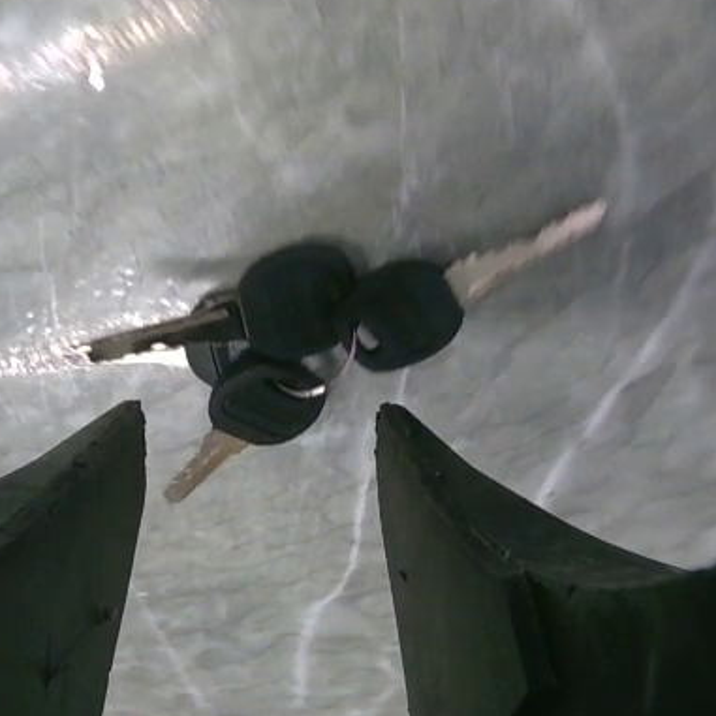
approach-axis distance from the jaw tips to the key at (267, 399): 2 cm.
